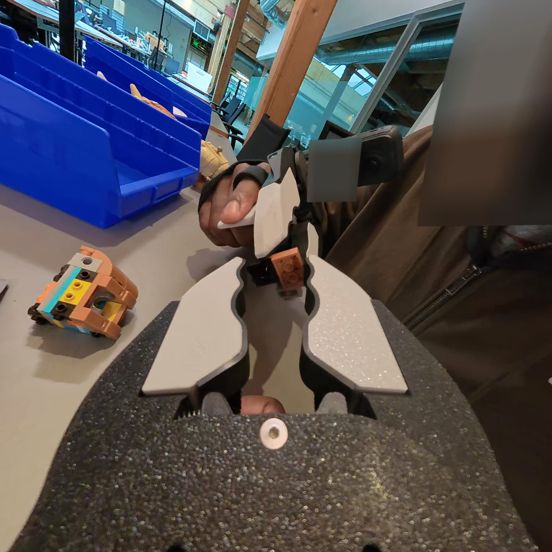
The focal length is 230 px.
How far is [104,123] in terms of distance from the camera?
0.359m

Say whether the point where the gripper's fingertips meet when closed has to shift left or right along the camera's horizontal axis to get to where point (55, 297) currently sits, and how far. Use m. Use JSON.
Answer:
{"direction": "left", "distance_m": 0.132}

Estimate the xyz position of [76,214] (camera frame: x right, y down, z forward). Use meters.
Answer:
(-0.211, -0.065, 0.245)

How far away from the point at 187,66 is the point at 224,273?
21.954ft

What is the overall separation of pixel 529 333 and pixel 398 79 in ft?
16.605

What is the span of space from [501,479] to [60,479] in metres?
0.088

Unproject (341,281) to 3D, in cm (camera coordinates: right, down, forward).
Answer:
(3.0, 0.3, 10.4)

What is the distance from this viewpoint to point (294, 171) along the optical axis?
0.197m

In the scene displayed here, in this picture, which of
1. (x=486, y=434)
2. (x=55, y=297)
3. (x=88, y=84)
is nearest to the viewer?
(x=55, y=297)

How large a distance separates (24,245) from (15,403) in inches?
5.52

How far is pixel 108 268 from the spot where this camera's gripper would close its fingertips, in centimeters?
11.6

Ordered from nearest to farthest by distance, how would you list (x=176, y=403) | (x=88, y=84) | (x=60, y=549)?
(x=60, y=549), (x=176, y=403), (x=88, y=84)

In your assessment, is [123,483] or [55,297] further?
[55,297]

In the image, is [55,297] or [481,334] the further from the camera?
[481,334]

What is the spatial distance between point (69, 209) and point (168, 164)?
189 millimetres

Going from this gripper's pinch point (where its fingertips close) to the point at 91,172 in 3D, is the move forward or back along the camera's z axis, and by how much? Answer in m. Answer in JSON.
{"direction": "forward", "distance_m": 0.068}

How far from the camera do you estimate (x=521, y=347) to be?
0.183 meters

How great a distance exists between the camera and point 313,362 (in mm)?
70

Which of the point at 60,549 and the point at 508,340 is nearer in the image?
the point at 60,549

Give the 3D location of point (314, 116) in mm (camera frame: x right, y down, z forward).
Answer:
(680, -2834, 4102)

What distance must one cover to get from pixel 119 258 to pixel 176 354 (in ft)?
0.683

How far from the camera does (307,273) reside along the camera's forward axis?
120 mm

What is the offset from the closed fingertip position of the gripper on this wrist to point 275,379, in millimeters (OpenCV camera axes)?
(0, 102, 63)

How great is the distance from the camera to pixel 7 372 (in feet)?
0.427

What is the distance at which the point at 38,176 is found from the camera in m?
0.222

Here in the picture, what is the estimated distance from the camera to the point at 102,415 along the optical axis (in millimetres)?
57

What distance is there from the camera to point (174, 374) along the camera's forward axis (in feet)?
0.216
